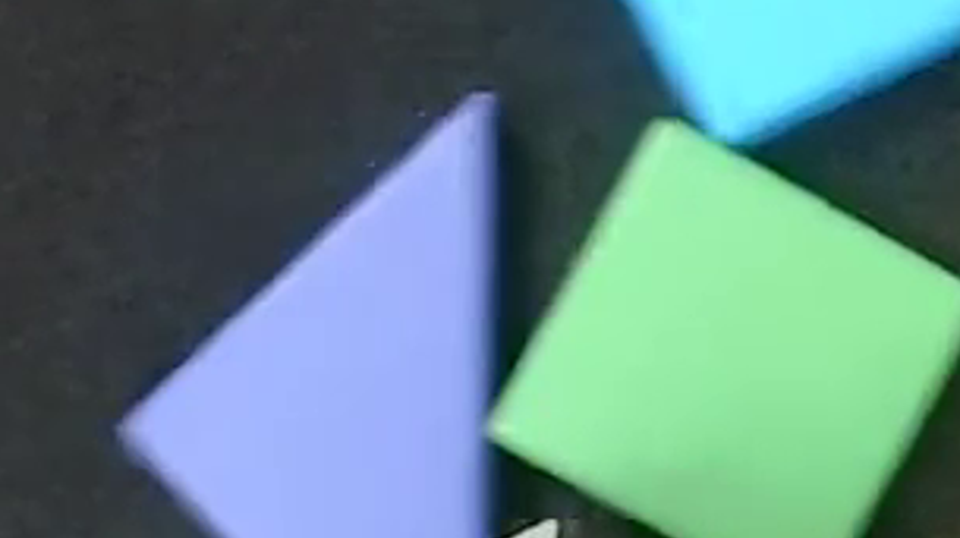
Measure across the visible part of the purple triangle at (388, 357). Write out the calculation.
True size ≈ 2.6 cm
Edges: (296, 259), (490, 465)
Size in the image = sqrt((490 - 296)^2 + (465 - 259)^2) = 283 px
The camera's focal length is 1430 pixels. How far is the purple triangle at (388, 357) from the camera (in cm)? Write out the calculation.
Depth = focal length * true size / size in the image = 1430 * 2.6 / 283 = 13.1 cm
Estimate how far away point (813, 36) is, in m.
0.136
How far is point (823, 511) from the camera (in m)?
0.131
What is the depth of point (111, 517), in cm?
13.9
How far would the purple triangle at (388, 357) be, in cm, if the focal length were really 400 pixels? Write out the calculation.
Depth = focal length * true size / size in the image = 400 * 2.6 / 283 = 3.7 cm
